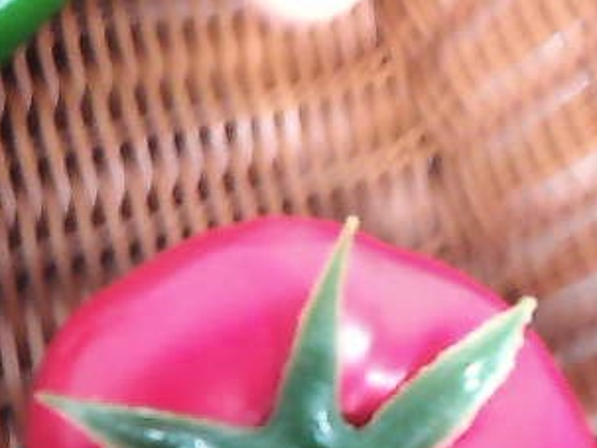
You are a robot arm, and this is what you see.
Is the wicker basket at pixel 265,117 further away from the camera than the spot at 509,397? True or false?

true

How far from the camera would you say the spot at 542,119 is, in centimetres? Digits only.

16.3

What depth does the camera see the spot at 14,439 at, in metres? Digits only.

0.169

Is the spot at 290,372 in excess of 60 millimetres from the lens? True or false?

true

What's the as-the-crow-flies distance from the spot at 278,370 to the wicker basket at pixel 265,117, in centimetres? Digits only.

9.3

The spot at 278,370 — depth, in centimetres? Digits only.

10.6

